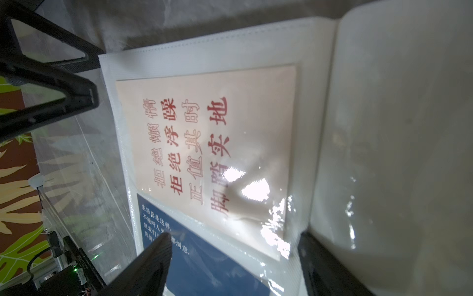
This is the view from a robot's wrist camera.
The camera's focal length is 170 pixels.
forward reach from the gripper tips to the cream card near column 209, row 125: 0.02 metres
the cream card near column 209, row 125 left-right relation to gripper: left
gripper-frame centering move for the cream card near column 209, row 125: left: 0.01 metres, up: 0.06 metres
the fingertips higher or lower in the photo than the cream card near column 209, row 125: lower
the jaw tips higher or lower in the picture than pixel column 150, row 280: higher
